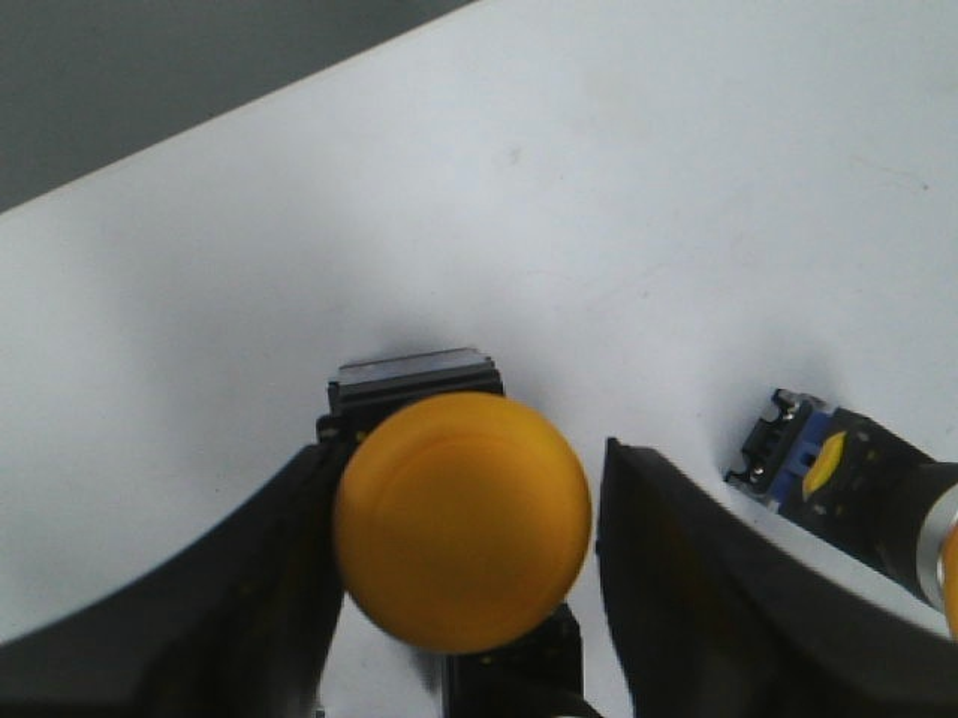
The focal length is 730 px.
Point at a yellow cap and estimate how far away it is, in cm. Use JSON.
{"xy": [464, 512], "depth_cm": 10.4}
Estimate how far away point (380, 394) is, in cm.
14.3
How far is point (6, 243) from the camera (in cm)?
16.0
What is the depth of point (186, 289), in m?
0.167
